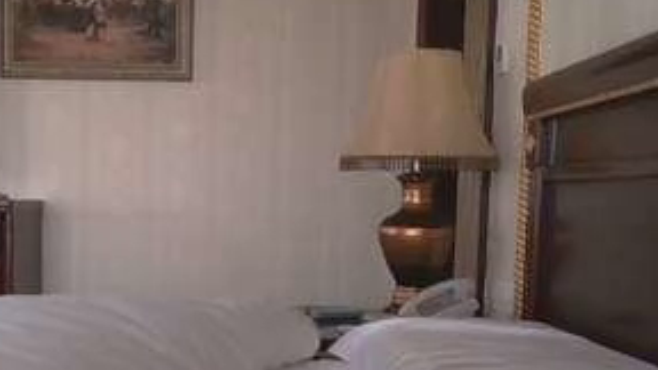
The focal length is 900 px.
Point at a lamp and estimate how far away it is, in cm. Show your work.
Pixel: (419, 133)
Edge pixels: (384, 60), (451, 254)
Span in the image = sqrt((451 - 384)^2 + (254 - 60)^2) = 205 px
Real span ≈ 55.6 cm
Depth = focal length * real span / span in the image = 900 * 55.6 / 205 = 244.1 cm
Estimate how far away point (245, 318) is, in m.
1.493
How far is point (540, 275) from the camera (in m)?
1.928
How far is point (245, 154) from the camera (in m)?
3.727
